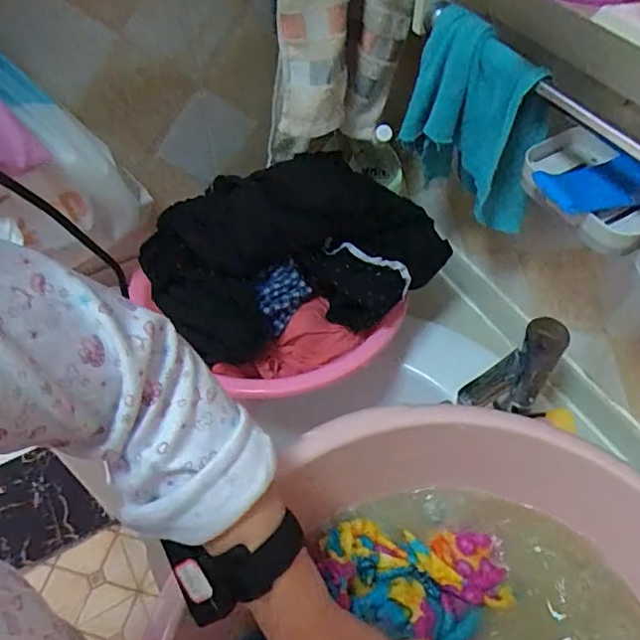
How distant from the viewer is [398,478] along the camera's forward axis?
54.4 cm

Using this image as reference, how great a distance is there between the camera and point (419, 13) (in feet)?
1.792

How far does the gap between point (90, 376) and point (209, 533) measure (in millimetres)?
121

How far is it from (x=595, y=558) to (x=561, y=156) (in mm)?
370

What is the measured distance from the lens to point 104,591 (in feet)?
4.088

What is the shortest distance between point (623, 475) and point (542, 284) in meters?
0.293

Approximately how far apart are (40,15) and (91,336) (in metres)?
0.454

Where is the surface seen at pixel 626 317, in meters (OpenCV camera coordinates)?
(0.327, -0.003, 0.596)

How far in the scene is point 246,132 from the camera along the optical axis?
71.0cm

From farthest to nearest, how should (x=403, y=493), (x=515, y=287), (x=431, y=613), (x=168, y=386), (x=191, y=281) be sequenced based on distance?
1. (x=515, y=287)
2. (x=191, y=281)
3. (x=403, y=493)
4. (x=431, y=613)
5. (x=168, y=386)

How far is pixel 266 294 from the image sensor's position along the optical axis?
633 mm

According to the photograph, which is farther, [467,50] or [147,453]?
[467,50]

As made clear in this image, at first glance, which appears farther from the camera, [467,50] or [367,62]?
[367,62]

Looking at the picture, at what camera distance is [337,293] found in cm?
62.5

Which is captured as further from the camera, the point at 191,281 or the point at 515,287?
the point at 515,287

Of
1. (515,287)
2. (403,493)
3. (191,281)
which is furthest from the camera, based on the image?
(515,287)

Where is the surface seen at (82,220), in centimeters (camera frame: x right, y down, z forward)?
(-24.6, -10.4, 58.2)

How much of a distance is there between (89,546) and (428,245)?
1094mm

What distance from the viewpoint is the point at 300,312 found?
0.650 meters

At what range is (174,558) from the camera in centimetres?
38.2

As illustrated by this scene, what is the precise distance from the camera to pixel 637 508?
19.34 inches

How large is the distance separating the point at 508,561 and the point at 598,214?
1.046 feet

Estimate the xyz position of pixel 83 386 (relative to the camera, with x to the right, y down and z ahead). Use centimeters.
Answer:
(-11.7, 3.3, 27.8)
